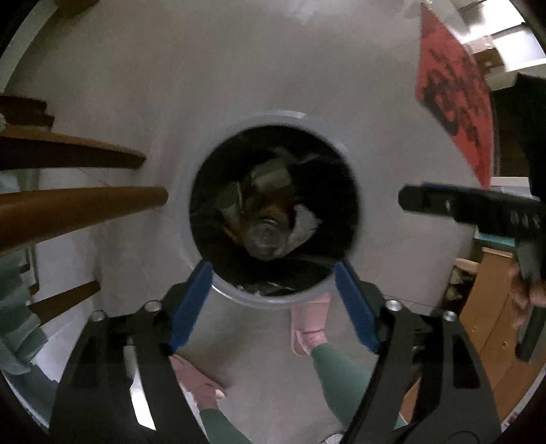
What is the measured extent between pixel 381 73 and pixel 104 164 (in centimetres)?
62.0

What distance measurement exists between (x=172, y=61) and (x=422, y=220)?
84.2 centimetres

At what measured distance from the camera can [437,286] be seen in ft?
1.836

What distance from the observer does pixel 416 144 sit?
1.315 ft

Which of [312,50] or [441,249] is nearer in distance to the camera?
[312,50]

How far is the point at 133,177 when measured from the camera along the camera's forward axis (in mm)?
423

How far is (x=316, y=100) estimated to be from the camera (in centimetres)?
39.8

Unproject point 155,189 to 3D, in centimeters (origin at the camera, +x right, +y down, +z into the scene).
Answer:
(-25.2, -5.2, 39.3)

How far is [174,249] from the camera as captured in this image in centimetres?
45.6

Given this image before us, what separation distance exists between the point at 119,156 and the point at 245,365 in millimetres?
641

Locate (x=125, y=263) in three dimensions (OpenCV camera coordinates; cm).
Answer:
(-38.0, 12.8, 43.1)

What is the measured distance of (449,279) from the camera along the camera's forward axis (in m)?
0.574

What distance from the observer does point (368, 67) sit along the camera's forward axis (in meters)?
0.356

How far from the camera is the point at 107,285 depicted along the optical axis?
41.9 cm

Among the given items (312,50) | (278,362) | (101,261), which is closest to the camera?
(312,50)

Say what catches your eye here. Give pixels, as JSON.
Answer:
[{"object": "grey-rimmed bin", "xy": [273, 304]}]

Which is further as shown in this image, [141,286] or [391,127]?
[141,286]

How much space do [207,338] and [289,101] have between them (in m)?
0.627
